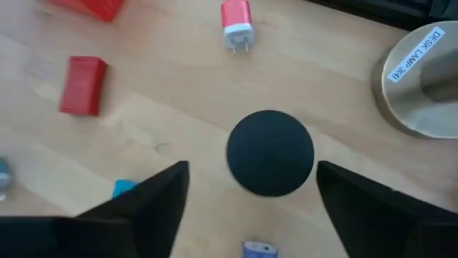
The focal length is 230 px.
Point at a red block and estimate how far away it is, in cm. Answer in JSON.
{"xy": [83, 86], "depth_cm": 24.0}
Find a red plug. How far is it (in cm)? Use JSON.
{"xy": [235, 21], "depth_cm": 21.3}
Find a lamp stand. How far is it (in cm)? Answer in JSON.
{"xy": [422, 79], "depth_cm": 18.4}
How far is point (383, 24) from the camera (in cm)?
22.6
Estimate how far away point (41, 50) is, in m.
0.276
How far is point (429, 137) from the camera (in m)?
0.194
